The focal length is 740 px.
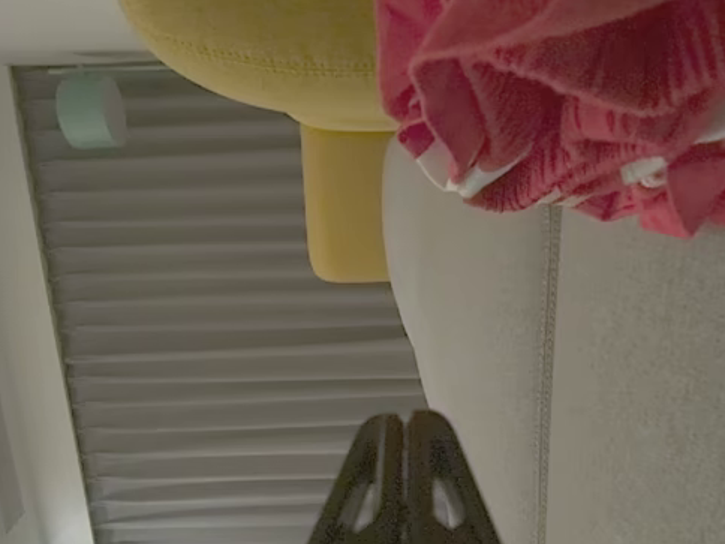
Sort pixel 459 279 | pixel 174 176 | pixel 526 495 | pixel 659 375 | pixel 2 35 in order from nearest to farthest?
pixel 659 375 < pixel 526 495 < pixel 459 279 < pixel 2 35 < pixel 174 176

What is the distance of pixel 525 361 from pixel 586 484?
312 mm

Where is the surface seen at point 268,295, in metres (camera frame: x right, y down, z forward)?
(-0.503, 0.136, 4.040)

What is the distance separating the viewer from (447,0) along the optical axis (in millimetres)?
134

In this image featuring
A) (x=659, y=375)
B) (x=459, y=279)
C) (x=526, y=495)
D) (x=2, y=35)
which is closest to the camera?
(x=659, y=375)

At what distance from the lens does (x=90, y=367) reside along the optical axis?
411.1cm

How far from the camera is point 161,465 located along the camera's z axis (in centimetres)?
420.4

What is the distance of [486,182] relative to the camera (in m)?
0.20

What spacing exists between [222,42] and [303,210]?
341.6 centimetres

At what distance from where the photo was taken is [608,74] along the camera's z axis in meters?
0.13

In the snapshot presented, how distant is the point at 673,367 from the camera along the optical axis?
246 mm

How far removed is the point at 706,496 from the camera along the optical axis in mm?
220

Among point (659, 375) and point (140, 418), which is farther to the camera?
point (140, 418)

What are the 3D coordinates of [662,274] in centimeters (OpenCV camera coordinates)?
(10.5, 0.1, 25.6)

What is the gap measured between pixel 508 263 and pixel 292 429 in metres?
3.65

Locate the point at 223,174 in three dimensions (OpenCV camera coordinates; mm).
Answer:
(-706, -487, 3933)

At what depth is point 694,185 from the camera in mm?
192

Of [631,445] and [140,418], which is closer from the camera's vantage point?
[631,445]

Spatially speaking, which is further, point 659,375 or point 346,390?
point 346,390

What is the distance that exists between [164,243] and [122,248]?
0.728 ft

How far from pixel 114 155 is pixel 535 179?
156.81 inches

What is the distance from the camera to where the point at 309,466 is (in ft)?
13.79

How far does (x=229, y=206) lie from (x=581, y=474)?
3.73 meters
